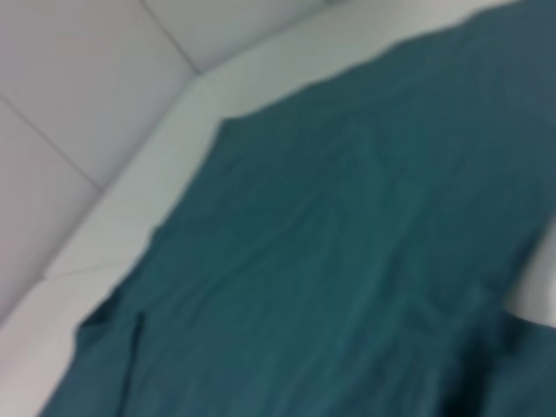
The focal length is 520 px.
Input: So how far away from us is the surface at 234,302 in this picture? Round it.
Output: 49 centimetres.
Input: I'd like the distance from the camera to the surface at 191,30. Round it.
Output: 117 centimetres.
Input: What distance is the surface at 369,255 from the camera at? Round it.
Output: 42 centimetres.
